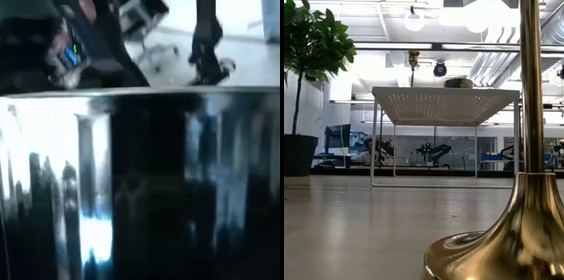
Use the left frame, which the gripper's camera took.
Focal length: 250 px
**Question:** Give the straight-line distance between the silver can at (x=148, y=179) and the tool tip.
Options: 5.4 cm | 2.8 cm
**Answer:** 5.4 cm

